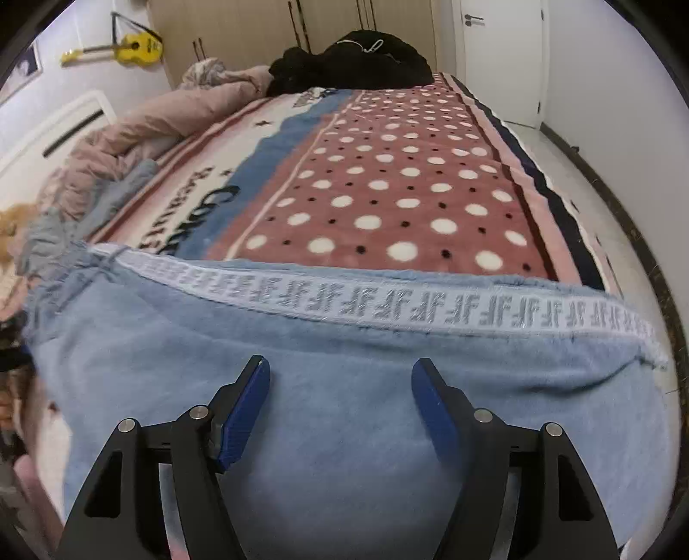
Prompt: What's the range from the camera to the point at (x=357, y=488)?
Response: around 3.5 in

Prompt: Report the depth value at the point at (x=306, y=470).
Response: around 3.8 in

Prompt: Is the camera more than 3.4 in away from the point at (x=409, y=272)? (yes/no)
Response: yes

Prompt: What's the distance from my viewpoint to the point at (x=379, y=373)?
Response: around 4.9 in

